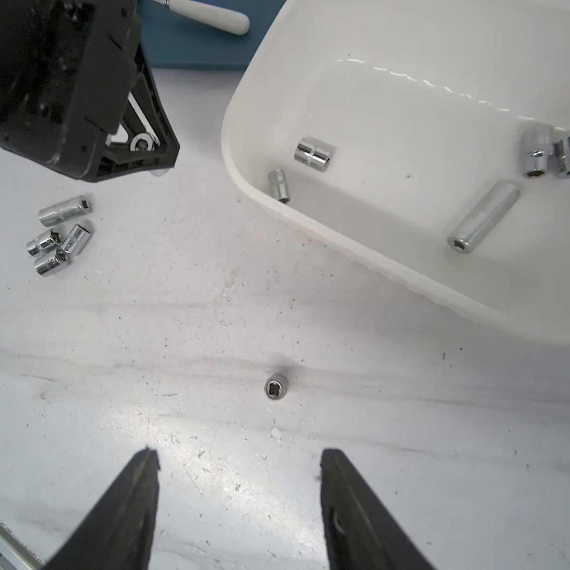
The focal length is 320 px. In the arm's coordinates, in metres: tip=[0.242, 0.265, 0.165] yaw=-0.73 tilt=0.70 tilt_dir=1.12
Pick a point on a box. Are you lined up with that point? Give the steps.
Box: at (392, 143)
Where the gripper would land if lowered vertically: (287, 400)
Error right in the picture ≈ 0.087 m
Error up in the picture ≈ 0.182 m
Picture right, in the arm's axes = (cos(yaw), sin(yaw)) = (cos(-0.73), sin(-0.73)) = (0.745, -0.667)
Picture up, in the arm's axes = (-sin(yaw), cos(yaw)) = (0.667, 0.745)
Move = error right · picture right + error up · picture up = 0.087 · (0.745, -0.667) + 0.182 · (0.667, 0.745) = (0.186, 0.078) m
New position = tip + move = (0.242, 0.265) + (0.186, 0.078) = (0.428, 0.343) m
Distance to move = √(0.186² + 0.078²) = 0.202 m
Lined up (within 0.02 m)? 0.202 ≥ 0.02, so no
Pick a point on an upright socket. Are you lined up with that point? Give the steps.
Upright socket: at (273, 388)
Where the gripper would land if lowered vertically: (287, 400)
Error right in the picture ≈ -0.008 m
Error up in the picture ≈ 0.010 m
Picture right, in the arm's axes = (cos(yaw), sin(yaw)) = (cos(-0.73), sin(-0.73)) = (0.745, -0.667)
Picture up, in the arm's axes = (-sin(yaw), cos(yaw)) = (0.667, 0.745)
Move = error right · picture right + error up · picture up = -0.008 · (0.745, -0.667) + 0.010 · (0.667, 0.745) = (0.001, 0.013) m
New position = tip + move = (0.242, 0.265) + (0.001, 0.013) = (0.243, 0.278) m
Distance to move = √(0.001² + 0.013²) = 0.013 m
Lined up (within 0.02 m)? 0.013 < 0.02, so yes
